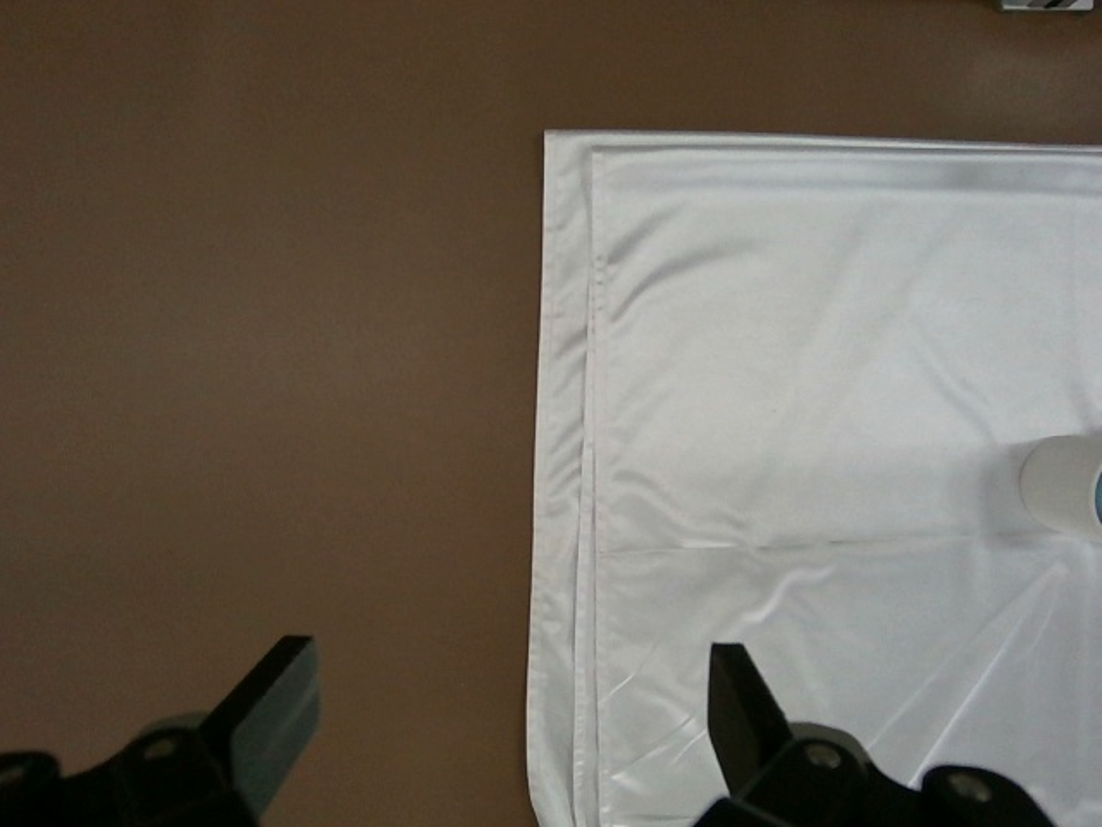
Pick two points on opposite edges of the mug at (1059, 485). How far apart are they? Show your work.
Real span ≈ 8.2 cm
Opposite edges: (1059, 436), (1059, 531)
Span in pixels = 531 - 436 = 95 px
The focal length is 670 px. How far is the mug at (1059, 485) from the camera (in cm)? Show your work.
Depth = focal length × real span / span in pixels = 670 × 8.2 / 95 = 57.8 cm
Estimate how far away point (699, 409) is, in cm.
59.2
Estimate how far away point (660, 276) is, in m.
0.587
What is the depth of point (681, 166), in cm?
58.3
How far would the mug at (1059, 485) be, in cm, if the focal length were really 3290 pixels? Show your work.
Depth = focal length × real span / span in pixels = 3290 × 8.2 / 95 = 284.0 cm
